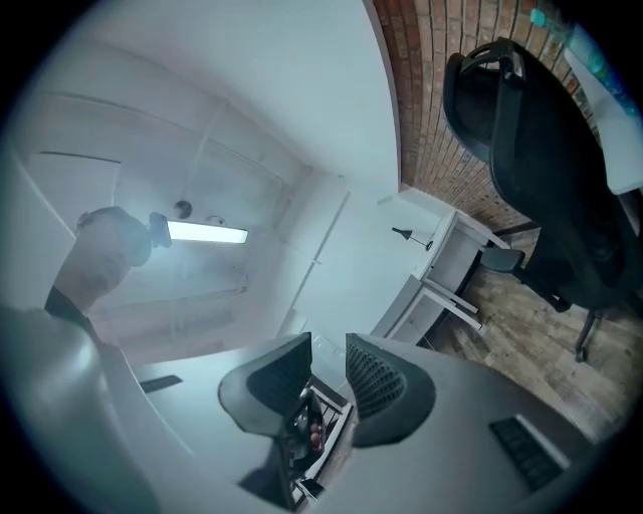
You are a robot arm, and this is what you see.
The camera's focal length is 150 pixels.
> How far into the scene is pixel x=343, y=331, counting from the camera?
216.4 cm
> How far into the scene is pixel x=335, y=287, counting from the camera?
220.1 cm
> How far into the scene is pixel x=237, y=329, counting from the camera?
320.9 cm
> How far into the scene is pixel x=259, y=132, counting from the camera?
136.6 cm
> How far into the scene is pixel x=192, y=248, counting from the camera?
172.0 cm
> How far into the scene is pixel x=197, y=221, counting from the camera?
147.7 cm
